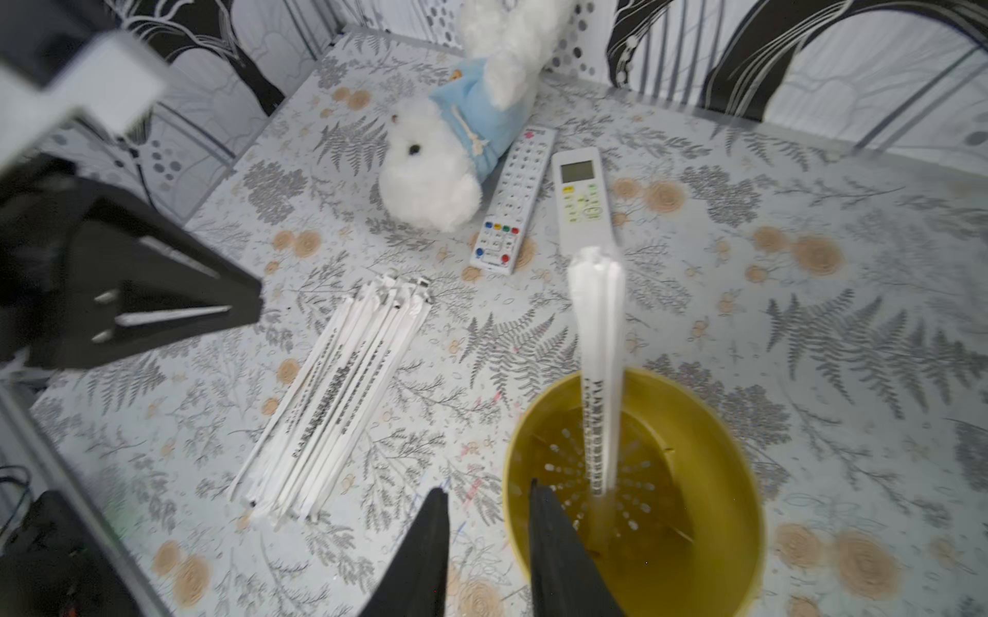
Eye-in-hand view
how big is the long remote near (x=512, y=202) lengthwise
Give it in centimetres. Answer: 17.8
how wide is the long remote near (x=512, y=202), more than 2 cm? (Y/N) Answer: Y
Which lies at a shorter distance from the camera: the yellow cup or the soft toy? Answer: yellow cup
